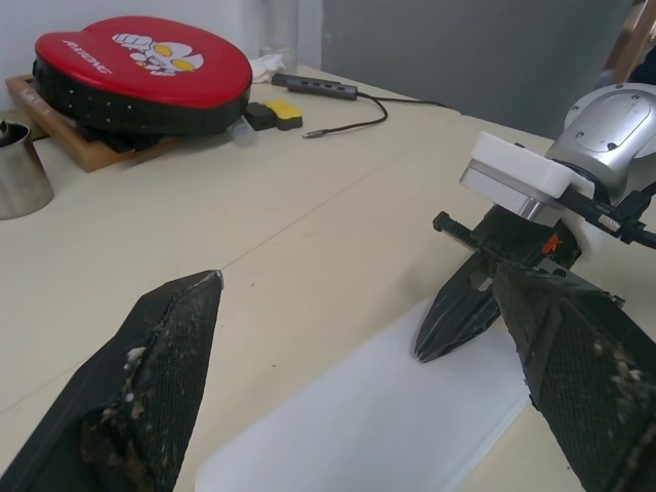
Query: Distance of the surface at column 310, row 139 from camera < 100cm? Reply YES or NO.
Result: YES
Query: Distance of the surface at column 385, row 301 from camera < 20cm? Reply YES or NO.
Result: NO
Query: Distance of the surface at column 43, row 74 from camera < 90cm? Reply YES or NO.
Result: YES
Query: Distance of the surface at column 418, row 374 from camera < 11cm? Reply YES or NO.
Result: NO
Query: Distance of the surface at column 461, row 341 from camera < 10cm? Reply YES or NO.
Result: NO
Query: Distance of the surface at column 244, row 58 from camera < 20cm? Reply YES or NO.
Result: NO
